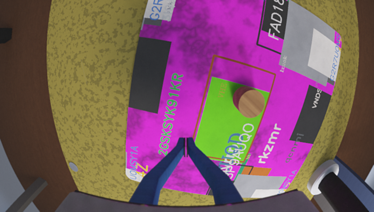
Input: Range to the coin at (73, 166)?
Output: 23.9 centimeters
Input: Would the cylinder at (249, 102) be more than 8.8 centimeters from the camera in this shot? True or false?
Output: true
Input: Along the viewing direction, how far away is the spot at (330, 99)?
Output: 18.2 centimeters
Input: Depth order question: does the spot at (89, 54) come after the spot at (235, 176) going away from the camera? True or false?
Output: false
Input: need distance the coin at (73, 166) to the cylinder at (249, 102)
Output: 34.1 centimeters
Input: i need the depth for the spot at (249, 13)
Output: 15.7 centimeters
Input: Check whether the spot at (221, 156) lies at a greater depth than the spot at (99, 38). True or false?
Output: true
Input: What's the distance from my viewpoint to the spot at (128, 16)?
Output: 16.4 centimeters
